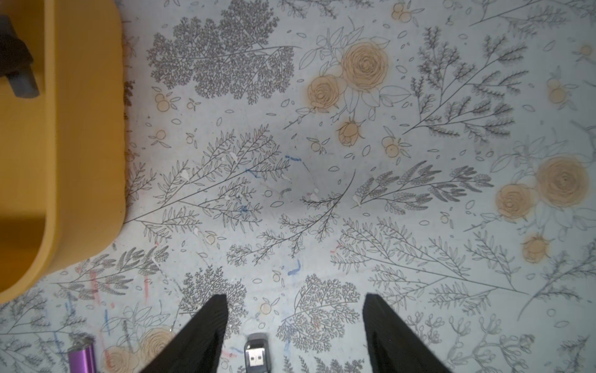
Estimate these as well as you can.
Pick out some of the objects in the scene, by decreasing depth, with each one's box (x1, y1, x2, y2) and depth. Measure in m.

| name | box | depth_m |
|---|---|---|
| purple metallic cylinder | [68, 340, 96, 373] | 0.177 |
| dark gray plastic object | [244, 333, 271, 373] | 0.170 |

